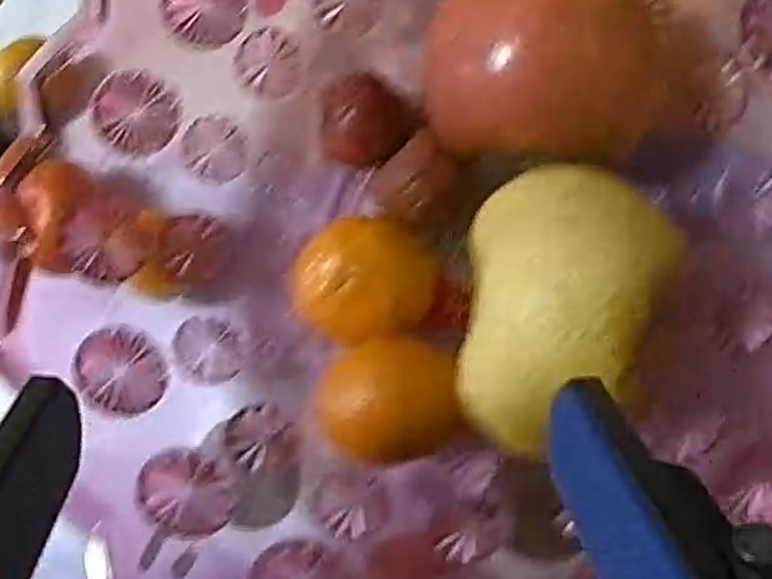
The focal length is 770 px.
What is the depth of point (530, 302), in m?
0.17
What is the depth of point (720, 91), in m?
0.21
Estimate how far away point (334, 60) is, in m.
0.26
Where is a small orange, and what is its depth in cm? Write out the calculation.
Position in the image: (362, 280)
Edges: (291, 279), (437, 279)
Size in pixels = 437 - 291 = 146 px
Real size: about 4.3 cm
Distance = focal length * real size / size in pixels = 770 * 4.3 / 146 = 22.7 cm
